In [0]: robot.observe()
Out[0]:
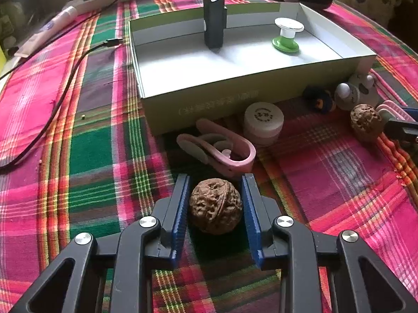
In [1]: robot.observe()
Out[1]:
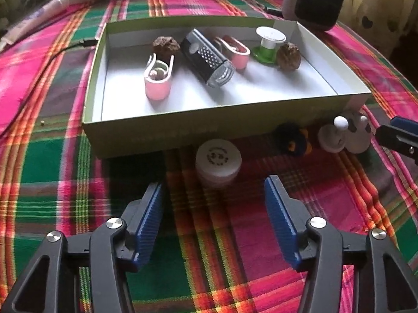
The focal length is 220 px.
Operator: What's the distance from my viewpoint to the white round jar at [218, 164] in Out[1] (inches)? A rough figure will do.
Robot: Depth: 5 inches.
